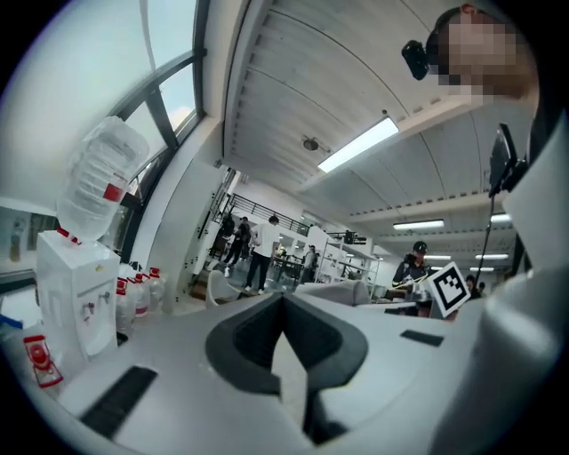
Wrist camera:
Q1. am i right that the spot at pixel (193,228) is further from camera than the spot at pixel (223,187)
A1. no

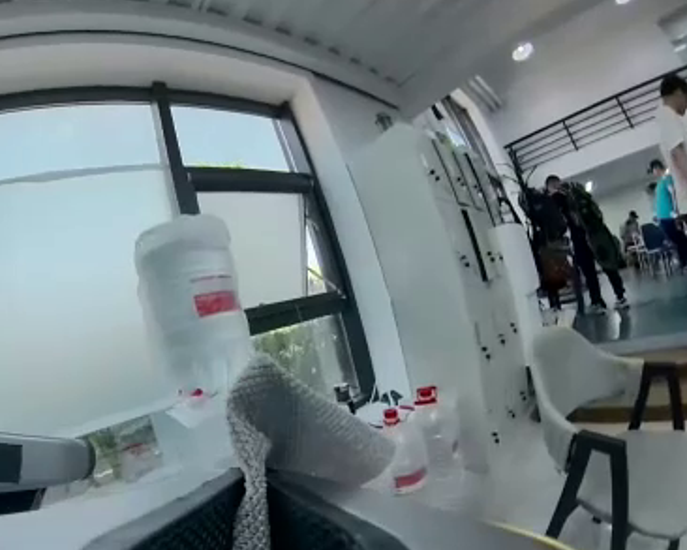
Q2. am i right that the spot at pixel (421,192) is further from camera than the spot at pixel (351,303)
A2. no

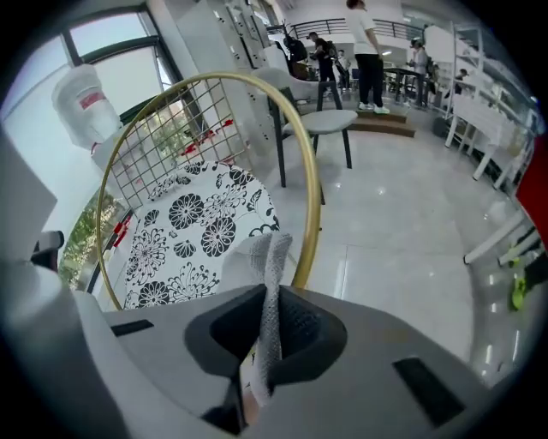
Q3. am i right that the spot at pixel (243,296) is further from camera than the spot at pixel (165,296)
A3. no

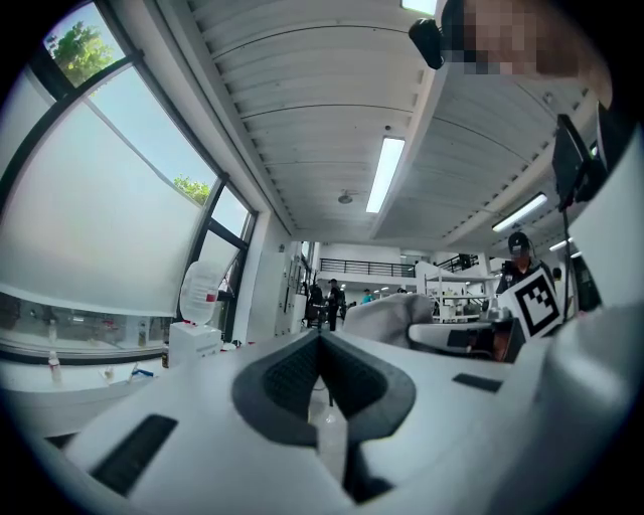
Q4. am i right that the spot at pixel (378,191) is further from camera than the spot at pixel (199,239)
A4. yes

